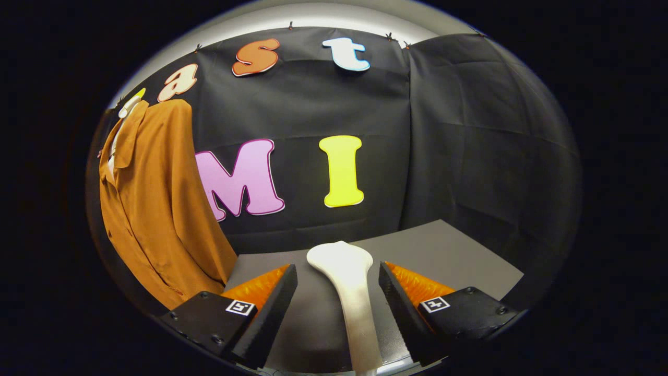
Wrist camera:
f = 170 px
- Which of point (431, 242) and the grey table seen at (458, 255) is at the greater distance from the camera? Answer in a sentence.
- Point (431, 242) is farther.
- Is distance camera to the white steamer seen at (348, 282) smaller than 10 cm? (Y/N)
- N
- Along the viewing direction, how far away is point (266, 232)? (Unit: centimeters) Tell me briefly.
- Estimated at 65.3 cm.
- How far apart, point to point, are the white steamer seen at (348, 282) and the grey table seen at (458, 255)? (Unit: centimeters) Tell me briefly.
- About 21.5 cm apart.
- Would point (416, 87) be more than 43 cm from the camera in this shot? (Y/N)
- Y
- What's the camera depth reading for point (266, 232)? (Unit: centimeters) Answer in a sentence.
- I'd estimate 65.4 cm.
